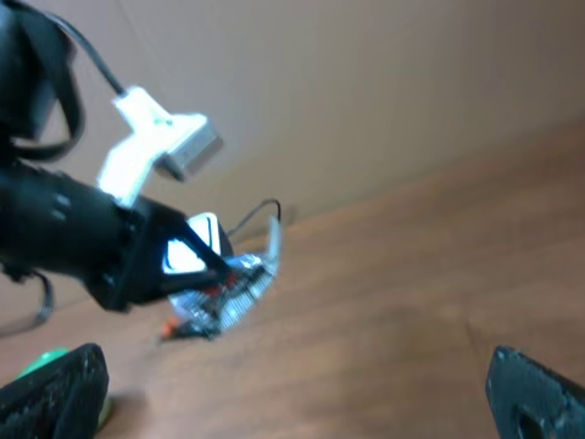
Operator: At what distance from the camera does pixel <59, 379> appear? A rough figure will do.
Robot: 8 cm
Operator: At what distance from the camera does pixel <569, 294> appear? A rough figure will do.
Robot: 32 cm
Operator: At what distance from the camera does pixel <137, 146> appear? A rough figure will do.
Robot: 25 cm
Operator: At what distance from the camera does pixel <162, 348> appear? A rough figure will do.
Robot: 51 cm
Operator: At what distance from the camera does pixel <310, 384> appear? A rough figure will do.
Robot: 36 cm
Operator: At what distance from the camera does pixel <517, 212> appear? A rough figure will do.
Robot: 44 cm
